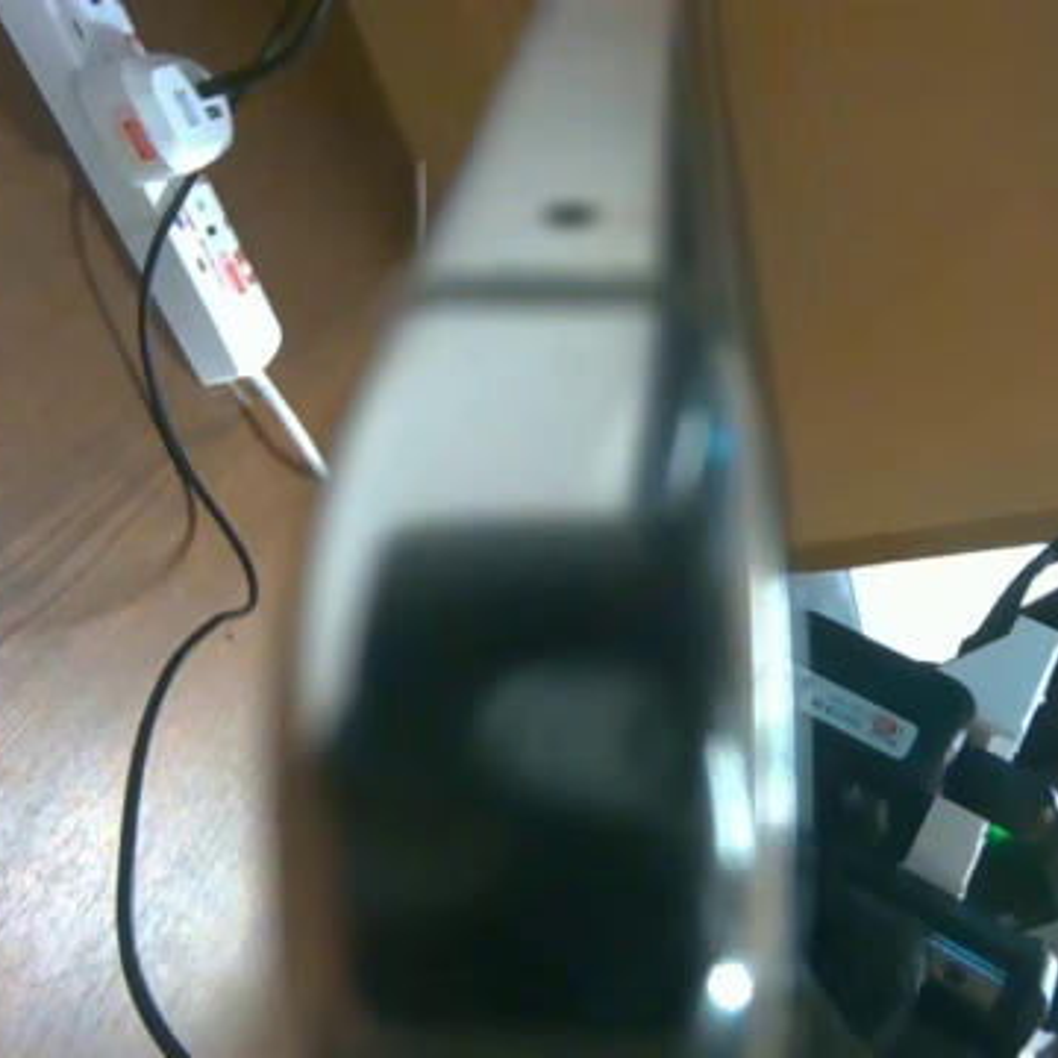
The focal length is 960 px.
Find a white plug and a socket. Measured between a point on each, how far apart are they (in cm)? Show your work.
White plug: at (163, 127), depth: about 41.7 cm
Socket: at (239, 339), depth: about 49.3 cm
Offset across the image: about 7.8 cm
Depth offset = 49.3 - 41.7 = 7.6 cm
Straight-line distance = sqrt(offset across the image^2 + depth offset^2) = sqrt(7.8^2 + 7.6^2) = 10.9 cm
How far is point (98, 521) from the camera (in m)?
0.409
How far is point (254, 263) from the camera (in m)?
0.562
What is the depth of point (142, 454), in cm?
44.2
